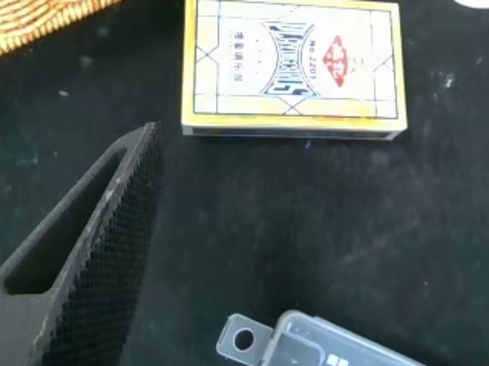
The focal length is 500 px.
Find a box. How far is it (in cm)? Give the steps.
Position in the image: (293, 68)
Edge pixels: (184, 62), (402, 69)
Size in pixels = √((402 - 184)² + (69 - 62)²) = 218 px
Actual size ≈ 9.4 cm
Depth = focal length × actual size / size in pixels = 500 × 9.4 / 218 = 21.6 cm
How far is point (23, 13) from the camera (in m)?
0.196
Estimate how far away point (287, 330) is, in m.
0.195
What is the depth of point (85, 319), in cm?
7.4
